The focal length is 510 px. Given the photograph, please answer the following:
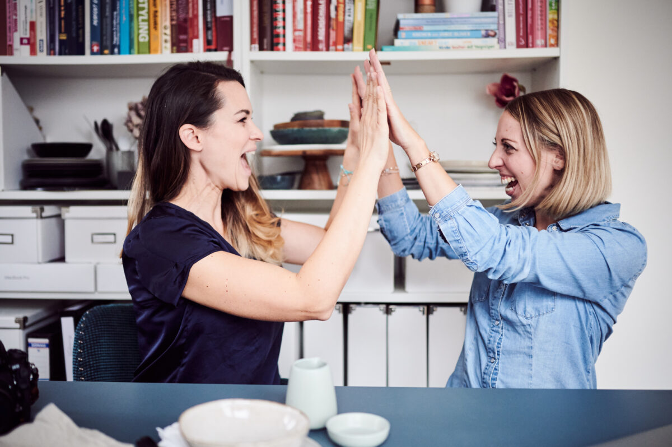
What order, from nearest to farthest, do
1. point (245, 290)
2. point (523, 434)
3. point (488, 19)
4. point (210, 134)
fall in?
point (523, 434)
point (245, 290)
point (210, 134)
point (488, 19)

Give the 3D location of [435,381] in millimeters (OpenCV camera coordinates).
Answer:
(355, 562, 1796)

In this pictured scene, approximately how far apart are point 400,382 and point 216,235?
96 cm

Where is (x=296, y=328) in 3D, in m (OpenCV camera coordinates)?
(-0.14, 0.38, 1.81)

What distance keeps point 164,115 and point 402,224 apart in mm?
665

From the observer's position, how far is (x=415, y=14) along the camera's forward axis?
171 cm

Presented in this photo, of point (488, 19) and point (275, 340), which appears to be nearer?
point (275, 340)

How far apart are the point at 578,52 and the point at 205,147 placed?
5.35 feet

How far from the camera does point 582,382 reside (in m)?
1.14

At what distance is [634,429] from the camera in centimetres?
72

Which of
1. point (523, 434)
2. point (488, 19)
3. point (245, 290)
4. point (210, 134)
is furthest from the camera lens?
point (488, 19)

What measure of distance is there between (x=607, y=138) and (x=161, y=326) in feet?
6.11

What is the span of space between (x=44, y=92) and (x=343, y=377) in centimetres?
168

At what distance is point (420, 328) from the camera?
70.3 inches

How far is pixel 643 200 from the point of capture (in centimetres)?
208

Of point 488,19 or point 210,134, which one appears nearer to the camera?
point 210,134

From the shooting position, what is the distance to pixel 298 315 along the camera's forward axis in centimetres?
100

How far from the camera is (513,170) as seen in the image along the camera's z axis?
124cm

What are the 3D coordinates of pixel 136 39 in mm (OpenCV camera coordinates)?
(-706, -650, 1788)

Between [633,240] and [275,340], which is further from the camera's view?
[275,340]

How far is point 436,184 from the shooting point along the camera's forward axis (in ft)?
3.46

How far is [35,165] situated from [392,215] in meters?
1.35

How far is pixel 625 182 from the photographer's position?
2.08 metres
